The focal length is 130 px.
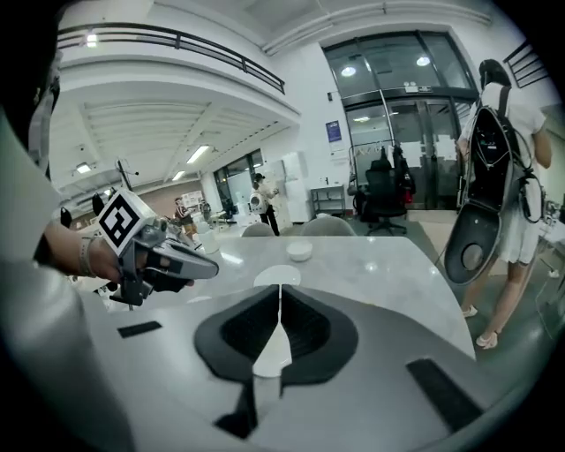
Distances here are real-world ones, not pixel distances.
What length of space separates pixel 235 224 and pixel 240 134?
351.2 centimetres

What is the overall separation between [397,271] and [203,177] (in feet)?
22.56

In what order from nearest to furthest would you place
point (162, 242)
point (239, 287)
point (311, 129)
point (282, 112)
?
point (162, 242) < point (239, 287) < point (282, 112) < point (311, 129)

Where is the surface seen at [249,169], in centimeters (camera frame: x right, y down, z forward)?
(-119.4, -179.4, 448.4)

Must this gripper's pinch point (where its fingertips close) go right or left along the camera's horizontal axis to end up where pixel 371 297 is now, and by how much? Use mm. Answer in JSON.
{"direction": "right", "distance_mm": 234}

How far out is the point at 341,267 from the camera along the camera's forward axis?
0.41 metres

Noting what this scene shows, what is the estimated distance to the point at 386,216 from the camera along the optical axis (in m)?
1.58

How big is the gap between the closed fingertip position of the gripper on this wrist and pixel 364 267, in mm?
406

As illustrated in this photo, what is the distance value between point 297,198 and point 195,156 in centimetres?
290.4

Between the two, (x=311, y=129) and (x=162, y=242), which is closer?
(x=162, y=242)

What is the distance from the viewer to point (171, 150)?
2.59 m

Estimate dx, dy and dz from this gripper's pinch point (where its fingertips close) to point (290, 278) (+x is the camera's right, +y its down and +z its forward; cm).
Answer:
(3.4, 14.3, 31.6)

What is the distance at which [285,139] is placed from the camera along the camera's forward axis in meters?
3.22

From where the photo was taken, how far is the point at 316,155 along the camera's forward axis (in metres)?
2.97

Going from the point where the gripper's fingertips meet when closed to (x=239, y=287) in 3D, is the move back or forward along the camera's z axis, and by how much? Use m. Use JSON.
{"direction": "forward", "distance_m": 0.318}

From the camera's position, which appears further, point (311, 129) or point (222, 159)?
point (222, 159)

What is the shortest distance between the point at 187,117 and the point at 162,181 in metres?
4.26

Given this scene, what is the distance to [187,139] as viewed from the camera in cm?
235.6

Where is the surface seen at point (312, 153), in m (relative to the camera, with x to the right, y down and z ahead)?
(0.731, -1.635, 2.990)

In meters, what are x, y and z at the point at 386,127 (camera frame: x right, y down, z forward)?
(2.263, -2.034, 2.107)

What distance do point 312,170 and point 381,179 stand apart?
165.3 centimetres

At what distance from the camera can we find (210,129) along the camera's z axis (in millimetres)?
2445

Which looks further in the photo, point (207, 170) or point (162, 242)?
point (207, 170)

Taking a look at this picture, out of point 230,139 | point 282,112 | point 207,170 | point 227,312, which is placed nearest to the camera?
point 227,312

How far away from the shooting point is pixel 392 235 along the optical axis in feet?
5.26

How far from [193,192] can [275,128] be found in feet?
15.17

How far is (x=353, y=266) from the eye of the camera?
0.41m
